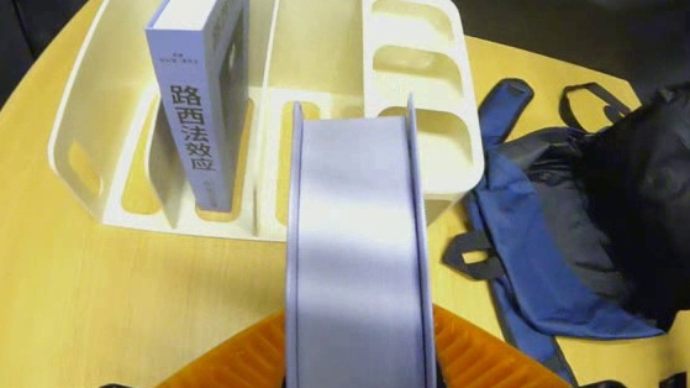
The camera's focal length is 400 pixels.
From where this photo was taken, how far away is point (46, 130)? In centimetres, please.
38.4 cm
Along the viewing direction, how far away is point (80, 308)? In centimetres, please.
30.8 cm
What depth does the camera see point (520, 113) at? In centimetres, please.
56.0 cm
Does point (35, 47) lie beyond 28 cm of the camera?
yes
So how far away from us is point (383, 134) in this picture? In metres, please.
0.130 m
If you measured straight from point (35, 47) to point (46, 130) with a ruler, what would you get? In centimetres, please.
47.9 cm
